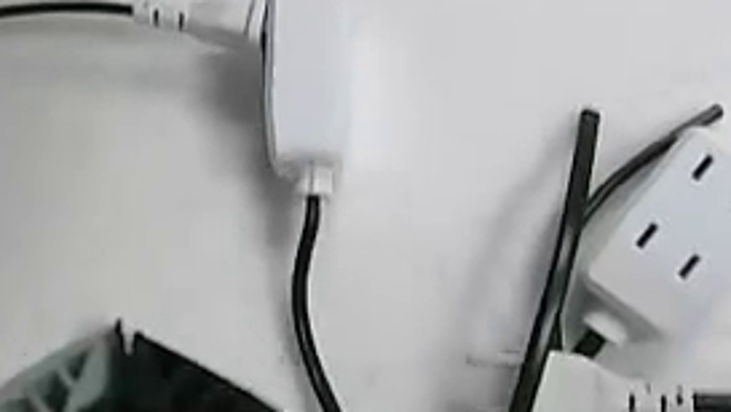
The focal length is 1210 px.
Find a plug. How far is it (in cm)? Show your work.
Position in the image: (689, 236)
Edges: (625, 204), (722, 296)
Size in the image = √((722 - 625)² + (296 - 204)²) = 134 px
Real size ≈ 3.1 cm
Depth = focal length × real size / size in the image = 1210 × 3.1 / 134 = 28.0 cm
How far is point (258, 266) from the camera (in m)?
0.334
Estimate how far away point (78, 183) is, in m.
0.352
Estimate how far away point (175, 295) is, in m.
0.337
